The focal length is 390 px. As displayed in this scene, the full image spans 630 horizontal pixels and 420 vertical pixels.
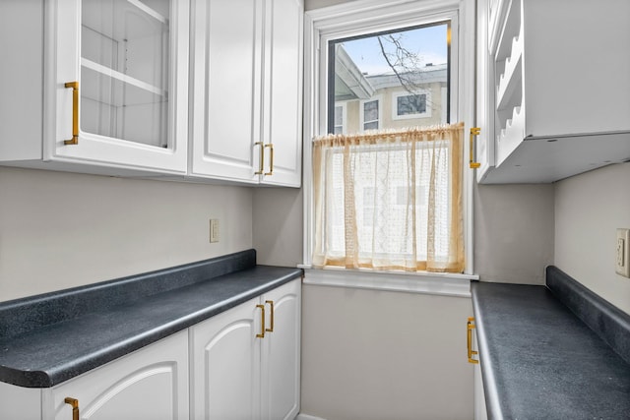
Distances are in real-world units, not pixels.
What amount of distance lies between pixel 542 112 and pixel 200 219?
1.65 meters

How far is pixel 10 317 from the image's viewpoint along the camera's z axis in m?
1.10

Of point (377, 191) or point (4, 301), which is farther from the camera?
point (377, 191)

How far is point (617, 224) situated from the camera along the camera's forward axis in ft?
3.55

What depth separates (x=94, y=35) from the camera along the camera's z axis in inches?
41.8

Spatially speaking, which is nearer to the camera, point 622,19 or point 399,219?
point 622,19

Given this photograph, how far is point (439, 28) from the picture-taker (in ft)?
6.89

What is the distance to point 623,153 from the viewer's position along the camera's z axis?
2.63 feet

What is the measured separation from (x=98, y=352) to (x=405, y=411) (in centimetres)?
162

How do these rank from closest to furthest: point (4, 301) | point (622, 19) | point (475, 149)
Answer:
point (622, 19) → point (4, 301) → point (475, 149)

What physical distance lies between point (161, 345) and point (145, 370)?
8 cm

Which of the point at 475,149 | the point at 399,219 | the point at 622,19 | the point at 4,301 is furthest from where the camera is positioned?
the point at 399,219

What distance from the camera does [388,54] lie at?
2207 millimetres

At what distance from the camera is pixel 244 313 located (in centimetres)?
162

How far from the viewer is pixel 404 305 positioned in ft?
6.68

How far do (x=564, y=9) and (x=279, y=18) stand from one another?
64.5 inches

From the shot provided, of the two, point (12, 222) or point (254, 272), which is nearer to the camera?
point (12, 222)

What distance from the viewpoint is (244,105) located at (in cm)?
169

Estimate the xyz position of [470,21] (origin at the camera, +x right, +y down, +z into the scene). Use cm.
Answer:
(76, -93, 193)

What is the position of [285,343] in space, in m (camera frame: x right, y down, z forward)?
(-0.15, 0.69, 2.01)

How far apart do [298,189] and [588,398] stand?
1.70 m

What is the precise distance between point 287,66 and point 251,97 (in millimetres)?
437

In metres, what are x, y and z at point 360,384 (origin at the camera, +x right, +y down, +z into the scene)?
(0.25, 0.94, 2.12)
